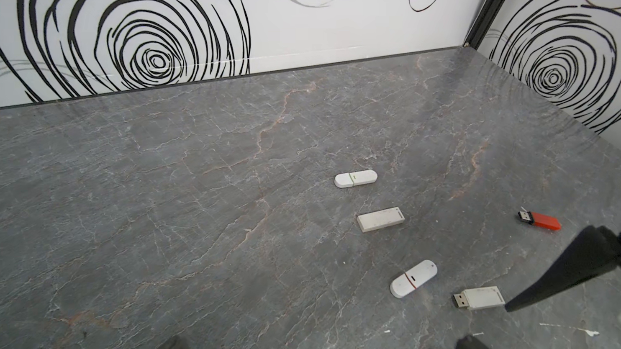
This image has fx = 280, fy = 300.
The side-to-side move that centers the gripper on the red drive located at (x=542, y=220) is 29.6 cm to the right.
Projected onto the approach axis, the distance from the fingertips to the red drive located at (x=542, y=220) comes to 25.3 cm.
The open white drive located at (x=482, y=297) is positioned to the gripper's right.
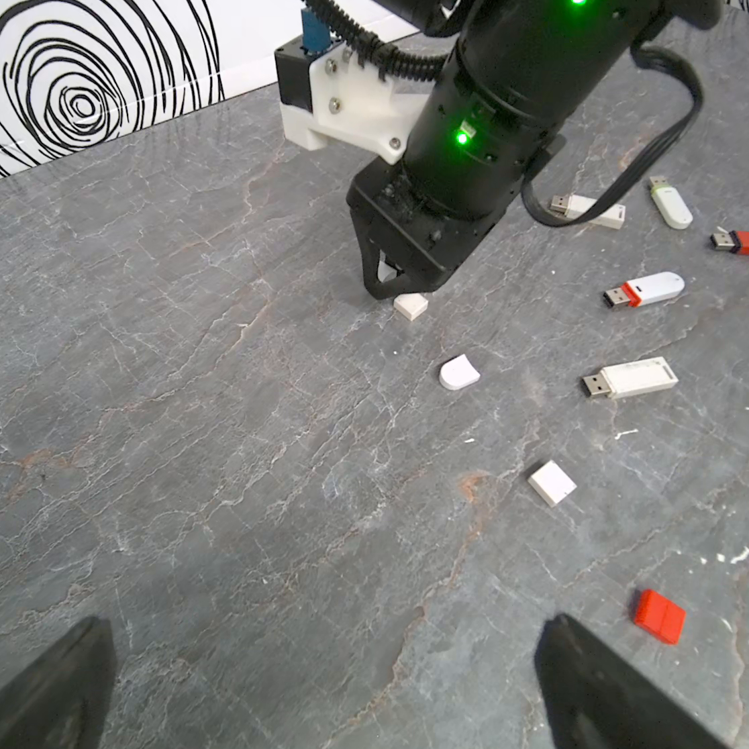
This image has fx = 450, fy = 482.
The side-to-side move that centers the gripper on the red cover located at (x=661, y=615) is 15.9 cm to the right.
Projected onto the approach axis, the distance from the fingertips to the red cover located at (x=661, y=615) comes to 8.0 cm.
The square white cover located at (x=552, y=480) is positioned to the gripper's right.
